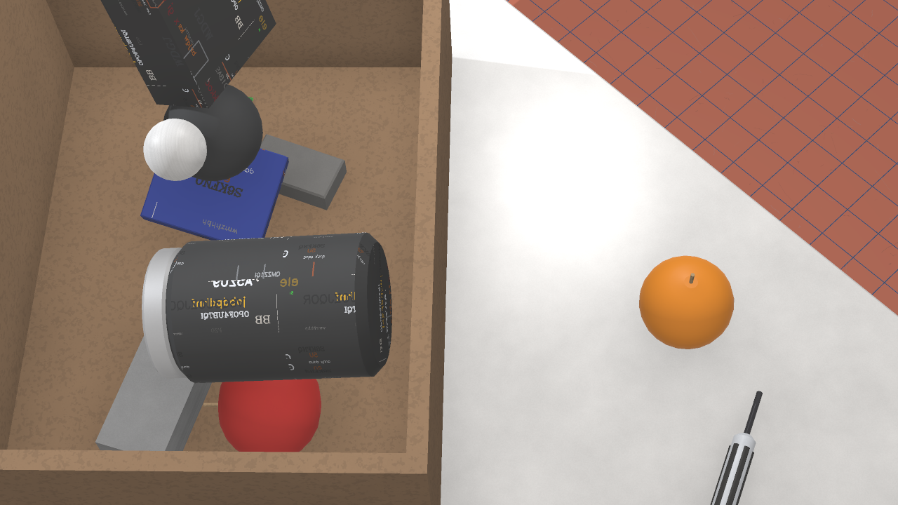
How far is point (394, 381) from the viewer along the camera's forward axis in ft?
3.315

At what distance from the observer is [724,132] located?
6.131 ft

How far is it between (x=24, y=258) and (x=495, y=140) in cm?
34.5

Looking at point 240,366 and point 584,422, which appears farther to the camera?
point 584,422

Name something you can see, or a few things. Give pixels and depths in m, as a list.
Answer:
- jar [269, 308]: 0.873 m

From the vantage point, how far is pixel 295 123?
1.115 m

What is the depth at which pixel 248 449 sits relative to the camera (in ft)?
3.102

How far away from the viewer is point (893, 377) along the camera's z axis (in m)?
1.004

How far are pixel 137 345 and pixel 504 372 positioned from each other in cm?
25.2

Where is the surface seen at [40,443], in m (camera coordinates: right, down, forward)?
(-0.271, 0.127, 0.997)

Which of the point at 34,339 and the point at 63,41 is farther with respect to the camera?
the point at 63,41

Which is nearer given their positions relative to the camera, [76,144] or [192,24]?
[192,24]

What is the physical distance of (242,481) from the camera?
0.818 metres

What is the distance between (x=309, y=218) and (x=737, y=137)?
92.1cm

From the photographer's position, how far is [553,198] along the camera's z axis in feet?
3.543

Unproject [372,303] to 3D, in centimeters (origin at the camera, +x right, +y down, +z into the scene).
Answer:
(-4.5, 3.0, 88.7)

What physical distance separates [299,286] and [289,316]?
19mm

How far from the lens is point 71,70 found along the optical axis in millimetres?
1138
